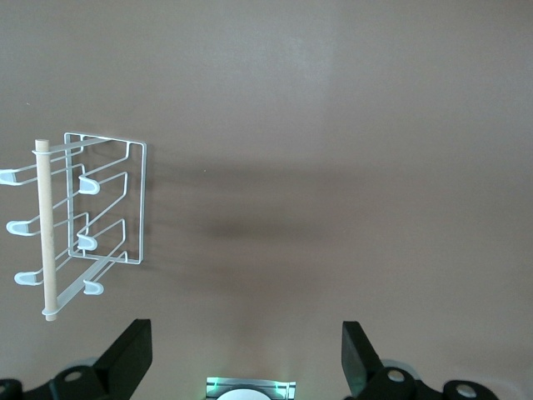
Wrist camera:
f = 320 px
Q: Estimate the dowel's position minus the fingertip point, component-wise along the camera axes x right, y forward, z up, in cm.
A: [-25.9, 21.5, 13.1]
